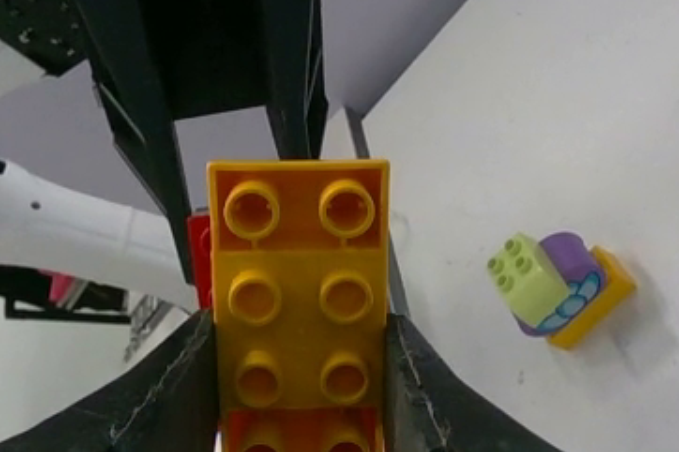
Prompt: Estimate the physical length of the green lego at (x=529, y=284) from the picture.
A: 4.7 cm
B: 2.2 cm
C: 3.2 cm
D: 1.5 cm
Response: A: 4.7 cm

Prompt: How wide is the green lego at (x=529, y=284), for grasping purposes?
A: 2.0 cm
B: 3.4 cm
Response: B: 3.4 cm

